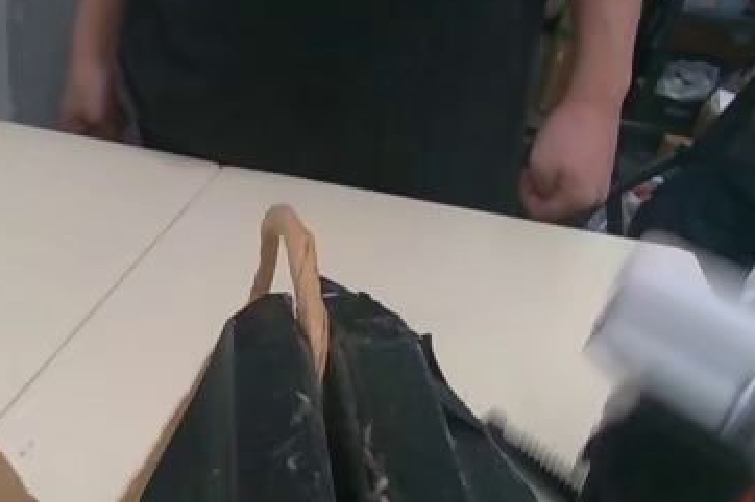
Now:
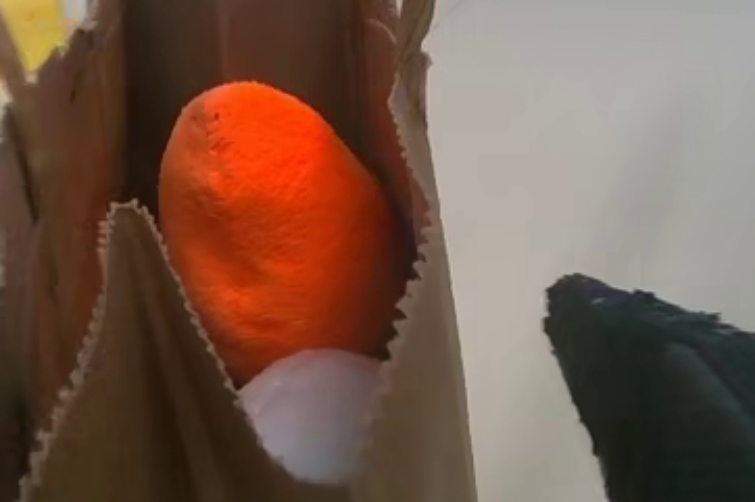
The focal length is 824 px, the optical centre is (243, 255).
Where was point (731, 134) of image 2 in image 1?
hidden
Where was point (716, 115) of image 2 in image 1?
hidden
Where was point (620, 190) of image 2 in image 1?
hidden
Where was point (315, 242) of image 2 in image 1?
out of view
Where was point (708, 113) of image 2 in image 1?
hidden
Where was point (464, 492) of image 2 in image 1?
out of view
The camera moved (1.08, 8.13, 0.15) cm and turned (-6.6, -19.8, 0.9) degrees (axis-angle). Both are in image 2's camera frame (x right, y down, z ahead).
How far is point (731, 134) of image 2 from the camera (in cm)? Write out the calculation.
In image 1: hidden, so can't triangulate
Depth ≈ 39.1 cm
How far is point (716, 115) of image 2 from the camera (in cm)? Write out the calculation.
In image 1: hidden, so can't triangulate
Depth ≈ 40.9 cm
